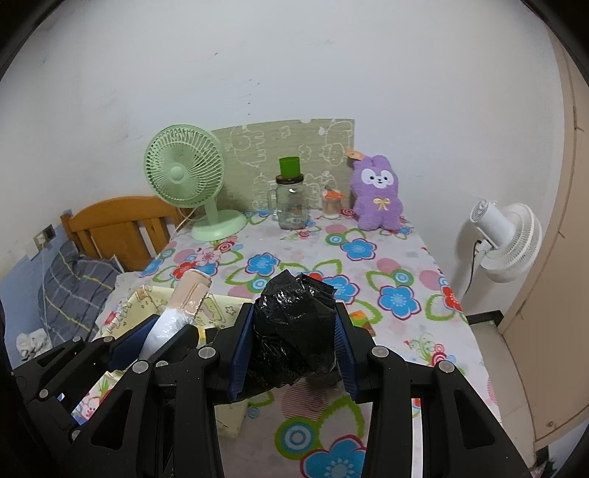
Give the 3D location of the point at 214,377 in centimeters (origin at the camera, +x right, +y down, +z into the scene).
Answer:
(-2.8, 4.5, 6.9)

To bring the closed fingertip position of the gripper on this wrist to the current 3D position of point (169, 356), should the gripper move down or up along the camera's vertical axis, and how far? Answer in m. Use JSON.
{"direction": "down", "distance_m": 0.019}

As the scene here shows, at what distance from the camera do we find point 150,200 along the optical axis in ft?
2.30

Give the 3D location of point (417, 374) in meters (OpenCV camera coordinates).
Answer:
(0.047, 0.046, 0.066)

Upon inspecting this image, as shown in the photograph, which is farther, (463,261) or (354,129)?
(463,261)

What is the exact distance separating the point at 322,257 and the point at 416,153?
0.46 meters

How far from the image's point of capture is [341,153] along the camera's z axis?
2.012ft

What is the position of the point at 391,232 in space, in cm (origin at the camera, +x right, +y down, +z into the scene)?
(26.0, -5.1, 55.6)

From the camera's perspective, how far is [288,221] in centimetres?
58.4

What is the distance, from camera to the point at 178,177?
44.8 centimetres

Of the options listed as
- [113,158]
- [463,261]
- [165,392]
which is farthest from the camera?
[463,261]

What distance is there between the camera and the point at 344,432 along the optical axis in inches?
7.71

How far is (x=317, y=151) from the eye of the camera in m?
0.62

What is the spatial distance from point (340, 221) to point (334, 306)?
1.762ft

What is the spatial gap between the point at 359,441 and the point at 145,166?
67.0 cm

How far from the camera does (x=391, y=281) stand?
1.330 feet

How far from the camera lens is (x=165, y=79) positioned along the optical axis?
0.49 m

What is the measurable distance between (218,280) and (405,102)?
27.29 inches

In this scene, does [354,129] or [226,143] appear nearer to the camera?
[354,129]

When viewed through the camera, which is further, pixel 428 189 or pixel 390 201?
pixel 428 189

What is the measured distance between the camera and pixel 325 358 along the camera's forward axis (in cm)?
10.3

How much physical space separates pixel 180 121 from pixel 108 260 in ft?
2.43

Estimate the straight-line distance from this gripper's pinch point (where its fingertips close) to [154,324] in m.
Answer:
0.10

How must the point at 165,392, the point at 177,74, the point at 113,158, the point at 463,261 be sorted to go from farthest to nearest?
1. the point at 463,261
2. the point at 113,158
3. the point at 177,74
4. the point at 165,392

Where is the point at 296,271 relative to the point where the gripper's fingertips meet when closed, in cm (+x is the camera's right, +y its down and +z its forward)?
(0.6, 0.3, 32.6)

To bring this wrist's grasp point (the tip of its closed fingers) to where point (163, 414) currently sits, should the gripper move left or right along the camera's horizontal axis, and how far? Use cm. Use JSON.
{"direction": "left", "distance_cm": 4.8}

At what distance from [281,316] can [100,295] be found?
3.267 ft
